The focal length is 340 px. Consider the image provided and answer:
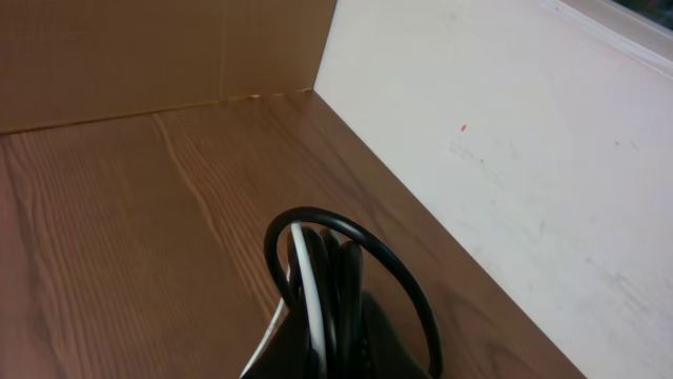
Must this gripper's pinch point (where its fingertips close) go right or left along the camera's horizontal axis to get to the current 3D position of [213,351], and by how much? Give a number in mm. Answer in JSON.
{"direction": "left", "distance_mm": 137}

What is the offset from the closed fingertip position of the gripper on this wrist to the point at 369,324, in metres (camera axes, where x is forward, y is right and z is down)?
(-0.021, 0.008, -0.005)

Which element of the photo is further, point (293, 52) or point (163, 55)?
point (293, 52)

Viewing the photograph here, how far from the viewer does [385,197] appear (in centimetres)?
61.3

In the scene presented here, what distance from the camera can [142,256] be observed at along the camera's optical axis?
16.54 inches

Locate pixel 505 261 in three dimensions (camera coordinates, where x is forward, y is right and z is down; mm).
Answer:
(532, 260, 112)

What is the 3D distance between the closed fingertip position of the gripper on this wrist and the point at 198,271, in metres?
0.383

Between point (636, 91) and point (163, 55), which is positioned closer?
point (636, 91)

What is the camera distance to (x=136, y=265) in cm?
41.0

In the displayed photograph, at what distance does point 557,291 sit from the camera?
481mm

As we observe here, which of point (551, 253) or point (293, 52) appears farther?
point (293, 52)

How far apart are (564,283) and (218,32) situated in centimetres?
65.1

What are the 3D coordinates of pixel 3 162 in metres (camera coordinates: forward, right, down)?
(0.449, -0.445, -0.036)

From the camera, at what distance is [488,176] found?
0.514 metres

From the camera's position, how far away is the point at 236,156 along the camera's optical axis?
57.7 cm

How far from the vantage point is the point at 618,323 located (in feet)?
1.421

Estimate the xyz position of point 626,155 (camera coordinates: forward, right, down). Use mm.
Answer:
(380, 323, -39)

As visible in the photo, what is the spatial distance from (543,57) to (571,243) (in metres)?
0.243

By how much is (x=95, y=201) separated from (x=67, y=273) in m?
0.105

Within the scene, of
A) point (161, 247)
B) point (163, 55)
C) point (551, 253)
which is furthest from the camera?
point (163, 55)

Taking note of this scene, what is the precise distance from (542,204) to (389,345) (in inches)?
18.96

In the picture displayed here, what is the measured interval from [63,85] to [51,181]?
0.142 m

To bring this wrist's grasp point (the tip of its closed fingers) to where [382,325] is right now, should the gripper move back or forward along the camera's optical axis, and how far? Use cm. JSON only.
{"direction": "back", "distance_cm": 2.2}

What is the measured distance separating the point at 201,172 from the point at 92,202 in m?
0.147

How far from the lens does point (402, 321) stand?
1.514ft

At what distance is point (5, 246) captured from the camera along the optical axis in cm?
38.3

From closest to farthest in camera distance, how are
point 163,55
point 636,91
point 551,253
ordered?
point 636,91 < point 551,253 < point 163,55
